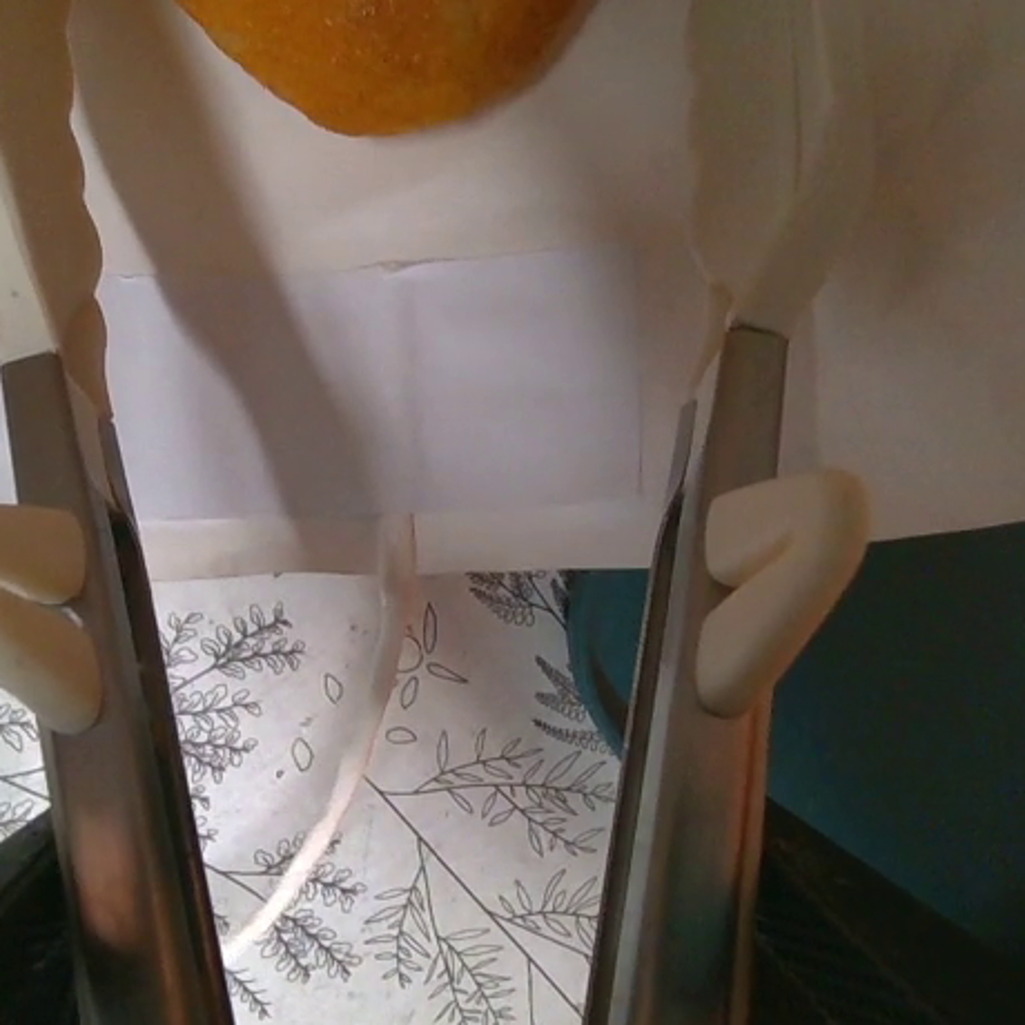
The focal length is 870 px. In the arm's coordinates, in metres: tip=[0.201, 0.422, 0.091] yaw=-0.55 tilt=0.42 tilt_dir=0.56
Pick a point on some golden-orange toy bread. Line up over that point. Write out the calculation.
Golden-orange toy bread: at (371, 63)
Going straight down, the gripper lands at: (323, 658)
Offset right in the image ≈ 0.008 m
Offset up in the image ≈ 0.106 m
Image right, in the arm's axes = (cos(yaw), sin(yaw)) = (cos(-0.55), sin(-0.55)) = (0.853, -0.523)
Image up, in the arm's axes = (-sin(yaw), cos(yaw)) = (0.523, 0.853)
Move = offset right · image right + offset up · image up = 0.008 · (0.853, -0.523) + 0.106 · (0.523, 0.853) = (0.062, 0.086) m
Goal = tip + move = (0.201, 0.422) + (0.062, 0.086) = (0.263, 0.508) m
Length of the move = √(0.062² + 0.086²) = 0.106 m
Lined up to begin with (within 0.02 m)? 0.106 ≥ 0.02, so no
